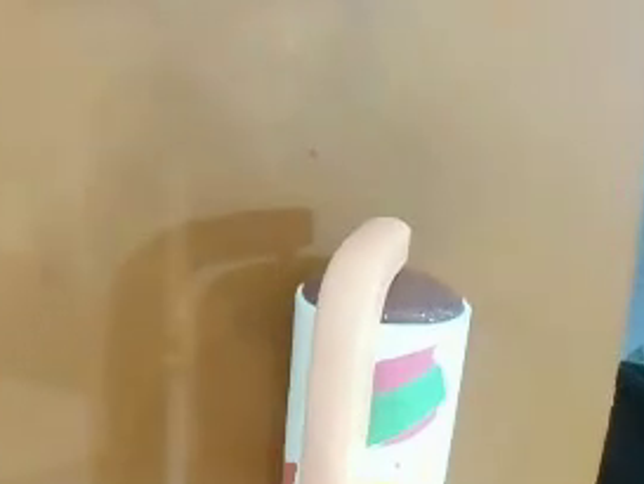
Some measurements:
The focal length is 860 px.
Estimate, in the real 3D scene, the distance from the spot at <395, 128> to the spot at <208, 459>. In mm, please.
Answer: About 102 millimeters, straight-line.
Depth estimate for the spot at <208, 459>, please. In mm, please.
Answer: Close to 222 millimeters.
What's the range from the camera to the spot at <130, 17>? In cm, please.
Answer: Roughly 18.2 centimeters.
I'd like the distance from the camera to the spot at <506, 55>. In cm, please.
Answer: The spot at <506, 55> sits about 24.9 centimeters away.
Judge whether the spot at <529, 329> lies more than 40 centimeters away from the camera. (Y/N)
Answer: N.
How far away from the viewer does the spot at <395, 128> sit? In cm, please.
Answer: Approximately 23.1 centimeters.
